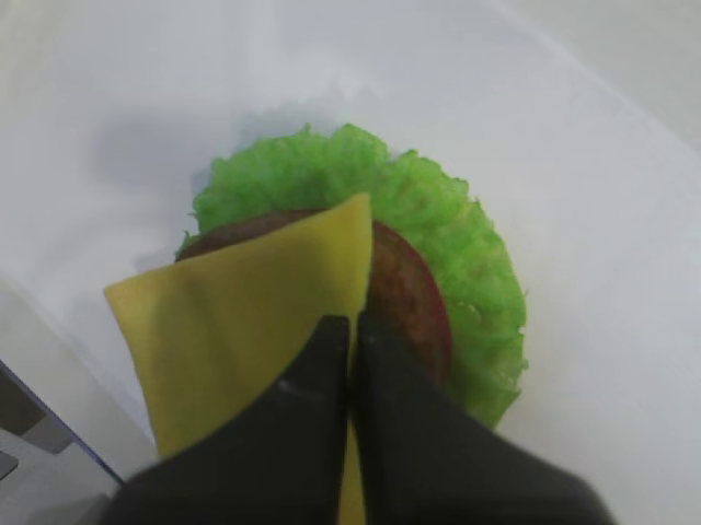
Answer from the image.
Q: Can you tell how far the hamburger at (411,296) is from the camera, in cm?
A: It's about 14.3cm away.
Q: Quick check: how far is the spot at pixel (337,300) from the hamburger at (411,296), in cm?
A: Roughly 2.1cm in a straight line.
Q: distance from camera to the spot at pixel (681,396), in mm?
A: I'd estimate 163mm.
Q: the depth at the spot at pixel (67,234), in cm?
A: Its depth is about 22.1cm.
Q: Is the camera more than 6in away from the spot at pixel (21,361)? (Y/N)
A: Y
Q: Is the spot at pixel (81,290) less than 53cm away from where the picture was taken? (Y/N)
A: Y
